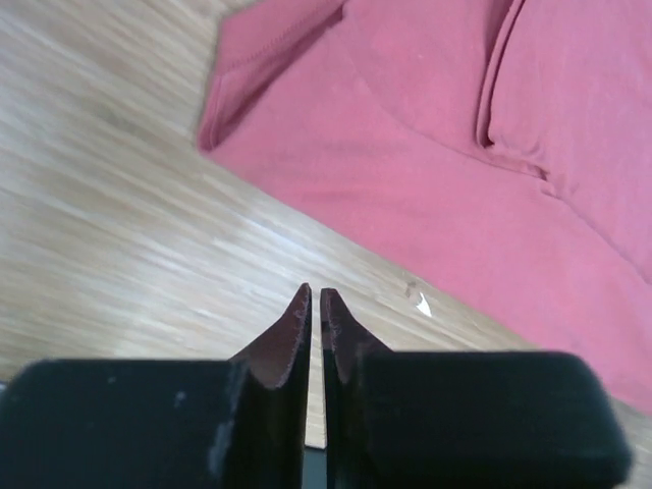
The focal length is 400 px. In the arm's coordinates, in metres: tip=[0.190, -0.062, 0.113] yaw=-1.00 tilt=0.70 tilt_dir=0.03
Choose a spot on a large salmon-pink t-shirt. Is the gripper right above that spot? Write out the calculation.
Large salmon-pink t-shirt: at (458, 153)
Spot straight below the gripper: (250, 231)
Gap right in the picture ≈ 0.150 m
Gap up in the picture ≈ 0.043 m
Picture right, in the arm's axes = (cos(yaw), sin(yaw)) = (cos(-1.00), sin(-1.00)) = (0.540, -0.841)
Picture up, in the arm's axes = (-sin(yaw), cos(yaw)) = (0.841, 0.540)
Move = gap right × picture right + gap up × picture up = 0.150 × (0.540, -0.841) + 0.043 × (0.841, 0.540) = (0.117, -0.103) m
Target = tip + move = (0.190, -0.062) + (0.117, -0.103) = (0.307, -0.165) m
Length of the move = √(0.117² + (-0.103)²) = 0.156 m
Lined up (within 0.02 m)? 0.156 ≥ 0.02, so no
